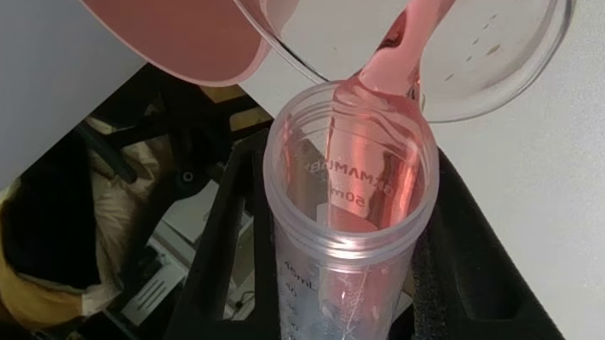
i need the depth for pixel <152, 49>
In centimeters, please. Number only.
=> 25.9
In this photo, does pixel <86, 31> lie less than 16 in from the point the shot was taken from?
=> no
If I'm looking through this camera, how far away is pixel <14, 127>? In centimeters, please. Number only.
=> 59.8
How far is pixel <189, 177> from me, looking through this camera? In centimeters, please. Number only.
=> 133.8
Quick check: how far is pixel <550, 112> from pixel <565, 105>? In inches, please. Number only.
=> 0.4
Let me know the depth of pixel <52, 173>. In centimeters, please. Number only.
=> 117.1
